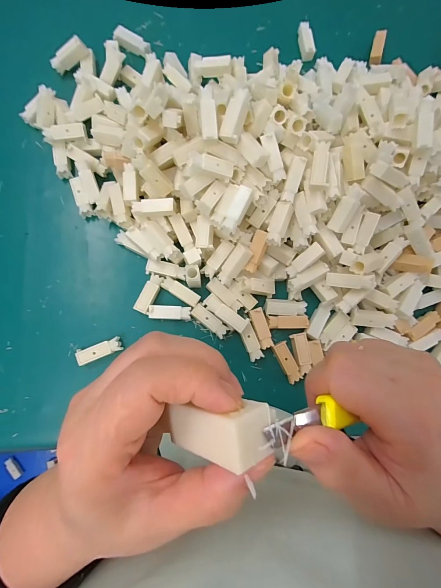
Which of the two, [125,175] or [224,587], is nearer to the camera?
[224,587]

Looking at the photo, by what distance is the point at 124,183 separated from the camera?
1.414 feet

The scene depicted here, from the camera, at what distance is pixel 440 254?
46.4 centimetres

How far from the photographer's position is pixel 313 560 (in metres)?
0.14

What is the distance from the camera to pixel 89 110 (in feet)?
1.52

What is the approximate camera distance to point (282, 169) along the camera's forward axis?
0.40 m

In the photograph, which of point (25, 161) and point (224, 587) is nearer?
point (224, 587)

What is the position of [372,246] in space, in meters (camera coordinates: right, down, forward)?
(0.243, -0.075, 0.472)

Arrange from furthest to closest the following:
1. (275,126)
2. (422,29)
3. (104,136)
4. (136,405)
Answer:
(422,29), (104,136), (275,126), (136,405)

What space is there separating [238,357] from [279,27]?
1.982 ft

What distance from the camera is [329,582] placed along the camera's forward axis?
0.14 m

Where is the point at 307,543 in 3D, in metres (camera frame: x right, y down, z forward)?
(0.044, 0.127, 0.150)

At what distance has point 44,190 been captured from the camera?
476 mm

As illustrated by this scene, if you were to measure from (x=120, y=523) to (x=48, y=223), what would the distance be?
1.563 ft

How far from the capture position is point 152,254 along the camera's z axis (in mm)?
435

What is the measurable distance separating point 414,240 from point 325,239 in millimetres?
133

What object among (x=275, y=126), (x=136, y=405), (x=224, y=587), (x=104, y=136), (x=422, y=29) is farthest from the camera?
(x=422, y=29)

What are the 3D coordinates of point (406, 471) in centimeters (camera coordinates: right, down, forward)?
(7.9, 7.6, 12.6)

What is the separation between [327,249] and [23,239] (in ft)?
1.55

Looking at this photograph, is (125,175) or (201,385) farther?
(125,175)

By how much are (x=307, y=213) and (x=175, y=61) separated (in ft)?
1.16

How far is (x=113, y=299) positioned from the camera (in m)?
0.45

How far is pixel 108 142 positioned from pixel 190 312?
292 millimetres
